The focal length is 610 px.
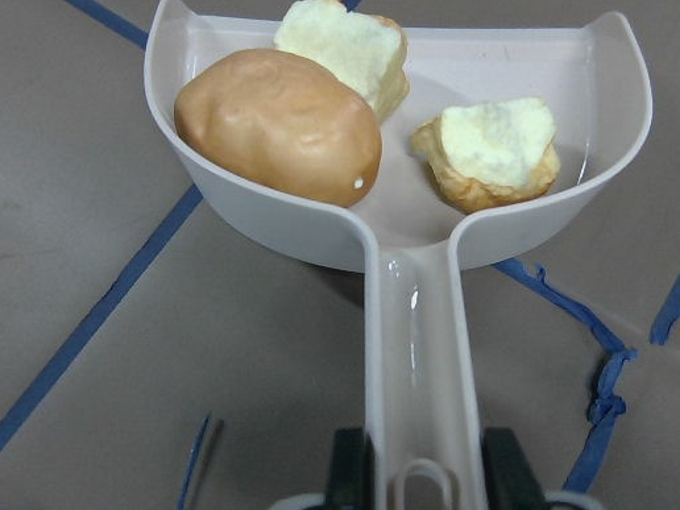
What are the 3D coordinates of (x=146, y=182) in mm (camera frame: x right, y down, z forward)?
(-105, -40, 341)

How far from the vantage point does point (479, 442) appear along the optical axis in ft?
0.479

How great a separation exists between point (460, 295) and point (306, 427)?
0.154 m

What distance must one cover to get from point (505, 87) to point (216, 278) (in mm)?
171

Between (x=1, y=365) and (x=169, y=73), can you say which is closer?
(x=169, y=73)

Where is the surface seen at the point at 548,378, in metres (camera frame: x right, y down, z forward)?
(0.101, 0.060, 0.290)

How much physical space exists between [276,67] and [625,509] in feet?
0.796

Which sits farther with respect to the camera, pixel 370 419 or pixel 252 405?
pixel 252 405

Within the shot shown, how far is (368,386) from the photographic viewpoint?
0.498 ft

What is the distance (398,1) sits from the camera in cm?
36.2

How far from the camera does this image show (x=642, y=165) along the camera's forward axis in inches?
12.57

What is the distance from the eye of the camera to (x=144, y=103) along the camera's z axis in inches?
14.02

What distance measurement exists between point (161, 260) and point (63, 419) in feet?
0.295

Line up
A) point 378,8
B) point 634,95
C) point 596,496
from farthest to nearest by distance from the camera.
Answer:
1. point 378,8
2. point 596,496
3. point 634,95

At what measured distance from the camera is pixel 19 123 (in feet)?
1.177

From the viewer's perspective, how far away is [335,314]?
0.309 metres

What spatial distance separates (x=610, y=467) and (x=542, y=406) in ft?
0.131

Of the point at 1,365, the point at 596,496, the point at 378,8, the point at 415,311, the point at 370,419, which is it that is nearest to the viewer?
the point at 370,419

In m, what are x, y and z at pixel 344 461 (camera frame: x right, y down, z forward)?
(0.001, 0.046, 0.136)

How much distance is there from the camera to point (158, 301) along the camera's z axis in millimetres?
319

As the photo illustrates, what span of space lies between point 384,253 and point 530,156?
0.078m

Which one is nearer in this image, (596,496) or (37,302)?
(596,496)

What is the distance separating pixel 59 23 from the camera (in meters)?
0.377
